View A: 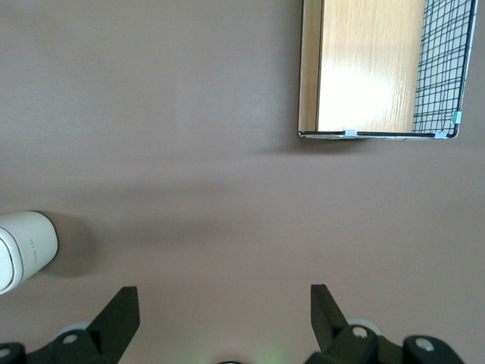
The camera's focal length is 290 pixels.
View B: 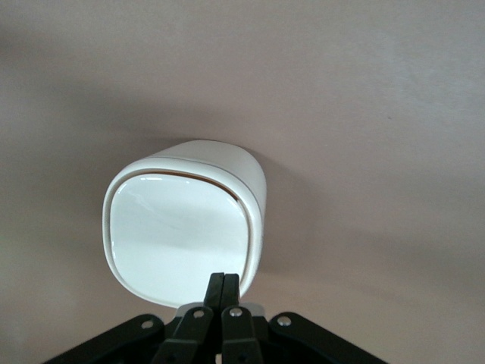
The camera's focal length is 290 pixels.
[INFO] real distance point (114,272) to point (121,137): 17.4 cm
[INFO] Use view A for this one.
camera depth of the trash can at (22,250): 52.4 cm
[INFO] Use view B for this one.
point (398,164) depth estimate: 32.0 cm
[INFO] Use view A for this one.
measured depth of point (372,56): 44.5 cm
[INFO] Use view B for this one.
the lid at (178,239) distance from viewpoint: 22.5 cm
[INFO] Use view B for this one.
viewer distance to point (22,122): 36.3 cm
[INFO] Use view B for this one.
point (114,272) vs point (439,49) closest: Point (114,272)
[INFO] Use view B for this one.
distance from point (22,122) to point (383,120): 43.0 cm
